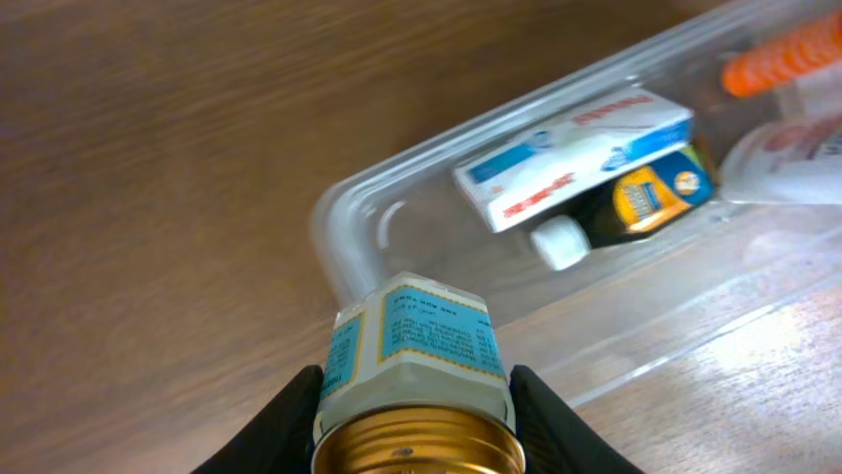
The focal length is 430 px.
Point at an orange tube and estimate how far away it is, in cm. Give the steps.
Pixel: (805, 50)
Edges: (778, 38), (795, 78)
Apparent span = sqrt((795 - 778)^2 + (78 - 38)^2) = 43 px
Real span: about 2.5 cm
Depth = focal length * real span / apparent span = 430 * 2.5 / 43 = 25.0 cm
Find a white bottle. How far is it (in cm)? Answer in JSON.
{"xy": [782, 166], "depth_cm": 24.2}
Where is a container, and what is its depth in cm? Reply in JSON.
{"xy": [600, 320], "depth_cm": 29.2}
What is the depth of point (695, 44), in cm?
28.8
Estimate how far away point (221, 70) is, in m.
0.268
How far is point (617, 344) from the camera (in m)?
0.294
